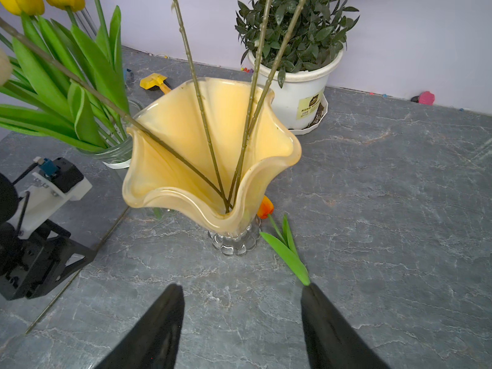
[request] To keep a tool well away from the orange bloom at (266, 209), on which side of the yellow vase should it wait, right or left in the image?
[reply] Left.
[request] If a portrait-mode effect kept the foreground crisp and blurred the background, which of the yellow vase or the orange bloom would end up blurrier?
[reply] The orange bloom.
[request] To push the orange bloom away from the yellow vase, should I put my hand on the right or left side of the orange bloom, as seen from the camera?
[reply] Left.
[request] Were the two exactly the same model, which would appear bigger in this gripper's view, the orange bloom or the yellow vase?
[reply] The yellow vase.
